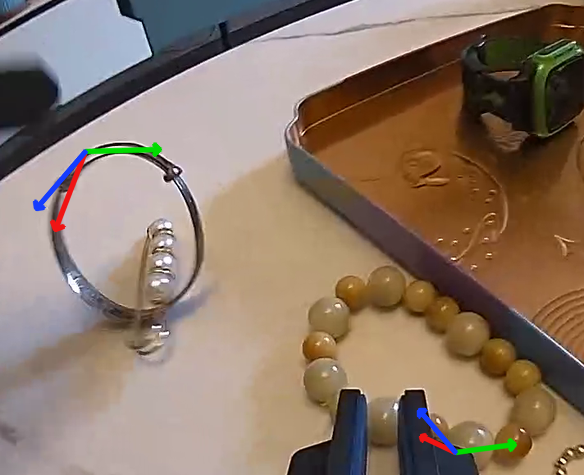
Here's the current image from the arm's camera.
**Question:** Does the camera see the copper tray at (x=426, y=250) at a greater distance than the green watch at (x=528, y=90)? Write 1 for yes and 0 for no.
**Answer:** 0

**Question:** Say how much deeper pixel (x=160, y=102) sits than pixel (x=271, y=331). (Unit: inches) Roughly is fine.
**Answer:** 6 inches

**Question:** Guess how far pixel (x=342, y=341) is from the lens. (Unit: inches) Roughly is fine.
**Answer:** 6 inches

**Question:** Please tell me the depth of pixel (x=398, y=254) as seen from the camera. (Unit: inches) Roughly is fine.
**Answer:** 7 inches

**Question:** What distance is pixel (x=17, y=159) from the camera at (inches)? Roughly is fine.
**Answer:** 40 inches

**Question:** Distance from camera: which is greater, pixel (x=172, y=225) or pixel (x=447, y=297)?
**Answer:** pixel (x=172, y=225)

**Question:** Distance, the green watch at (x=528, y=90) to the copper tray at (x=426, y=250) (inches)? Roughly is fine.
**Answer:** 4 inches

